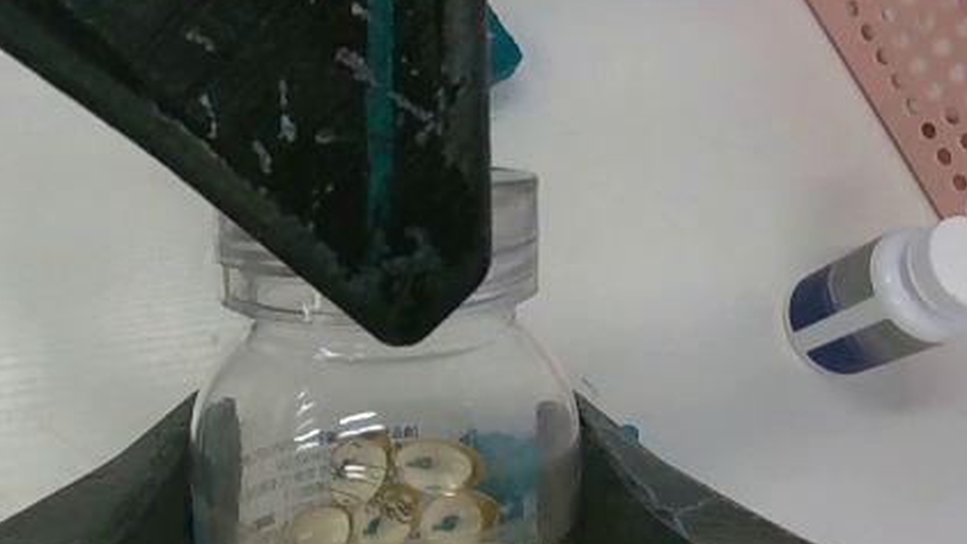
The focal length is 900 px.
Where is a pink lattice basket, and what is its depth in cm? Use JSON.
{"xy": [956, 26], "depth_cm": 40.8}
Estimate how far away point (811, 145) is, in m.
0.45
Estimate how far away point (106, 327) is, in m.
0.35
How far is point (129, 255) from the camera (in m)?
0.36
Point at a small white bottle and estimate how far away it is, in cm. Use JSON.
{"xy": [899, 294], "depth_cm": 35.2}
